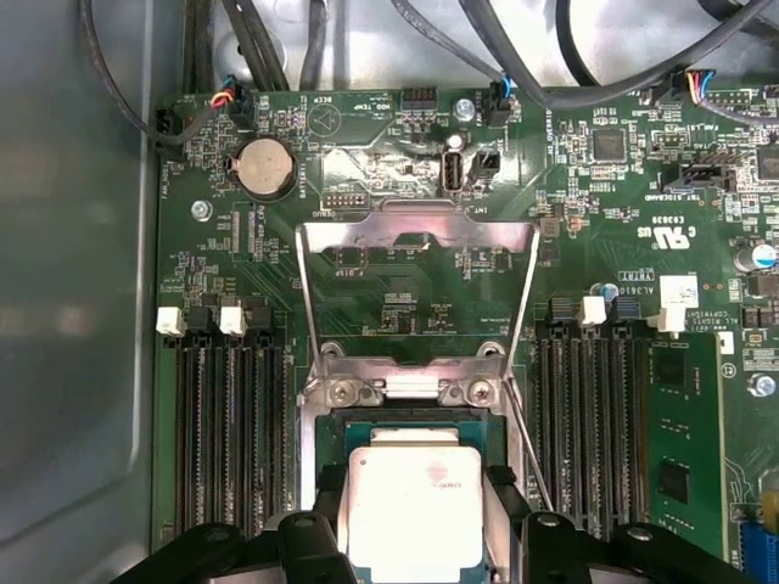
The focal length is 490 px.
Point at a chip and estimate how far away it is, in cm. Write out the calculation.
Position in the image: (606, 140)
Edges: (593, 145), (625, 145)
Size in the image = 625 - 593 = 32 px
Actual size ≈ 1.1 cm
Distance from the camera = focal length × actual size / size in the image = 490 × 1.1 / 32 = 16.8 cm
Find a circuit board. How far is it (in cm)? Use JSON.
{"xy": [645, 195], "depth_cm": 17.0}
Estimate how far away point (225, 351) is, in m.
0.17
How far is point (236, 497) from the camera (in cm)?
16.4
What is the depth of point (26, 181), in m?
0.12
